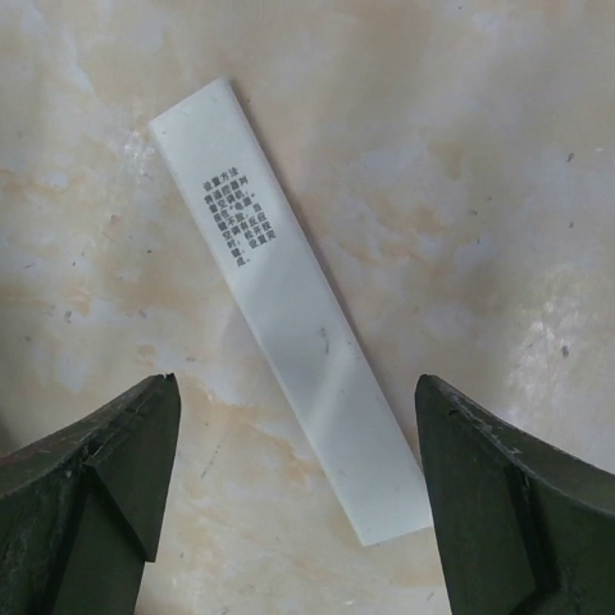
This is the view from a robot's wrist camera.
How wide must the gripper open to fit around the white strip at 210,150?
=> 29mm
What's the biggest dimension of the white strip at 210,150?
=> 152mm
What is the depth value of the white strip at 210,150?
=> 164mm
